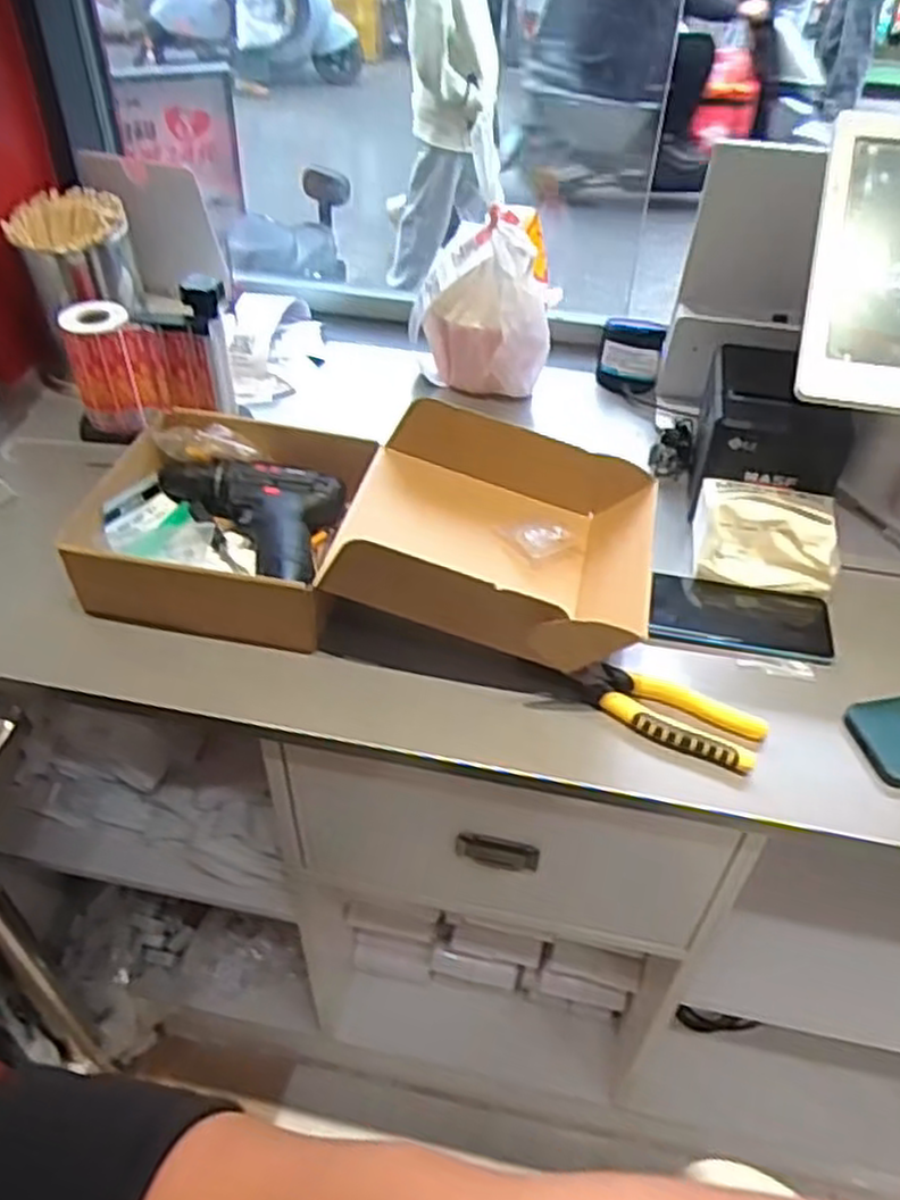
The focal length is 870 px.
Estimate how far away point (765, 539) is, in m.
0.756
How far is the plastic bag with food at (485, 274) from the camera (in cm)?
97.3
